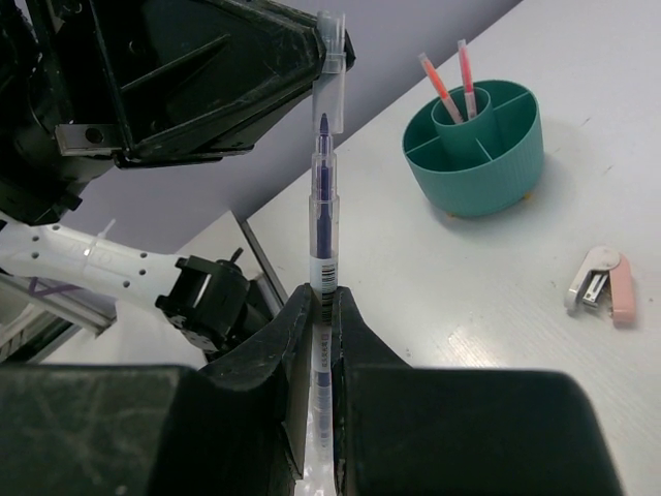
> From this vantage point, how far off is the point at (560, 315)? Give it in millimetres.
roughly 376 millimetres
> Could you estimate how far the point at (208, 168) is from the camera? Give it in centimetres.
roughly 68.2 centimetres
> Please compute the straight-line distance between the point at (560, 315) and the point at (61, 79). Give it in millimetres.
roughly 404 millimetres
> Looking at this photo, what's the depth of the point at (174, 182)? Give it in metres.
roughly 0.669 metres
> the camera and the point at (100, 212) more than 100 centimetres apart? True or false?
false
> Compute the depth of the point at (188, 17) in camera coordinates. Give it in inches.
roughly 5.3 inches
